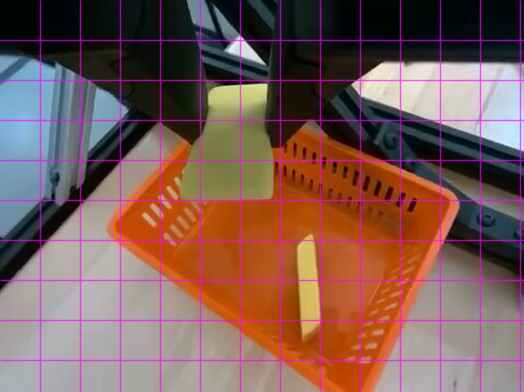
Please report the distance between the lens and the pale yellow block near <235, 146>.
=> 97 millimeters
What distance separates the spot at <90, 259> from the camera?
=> 257 millimeters
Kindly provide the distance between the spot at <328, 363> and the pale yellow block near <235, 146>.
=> 155 millimeters
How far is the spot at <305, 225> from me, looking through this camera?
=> 245 millimeters
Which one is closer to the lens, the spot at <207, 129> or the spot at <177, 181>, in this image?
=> the spot at <207, 129>
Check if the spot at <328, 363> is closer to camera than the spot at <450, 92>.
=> yep
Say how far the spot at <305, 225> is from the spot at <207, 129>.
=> 157 millimeters
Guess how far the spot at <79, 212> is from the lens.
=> 278 millimeters
